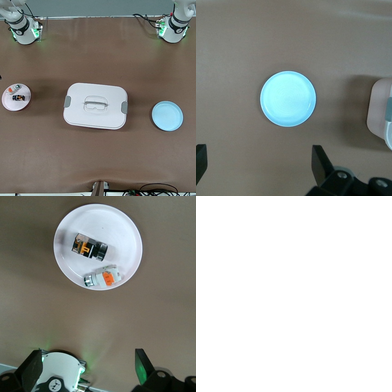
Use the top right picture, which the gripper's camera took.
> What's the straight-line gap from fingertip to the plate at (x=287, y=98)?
44.8 cm.
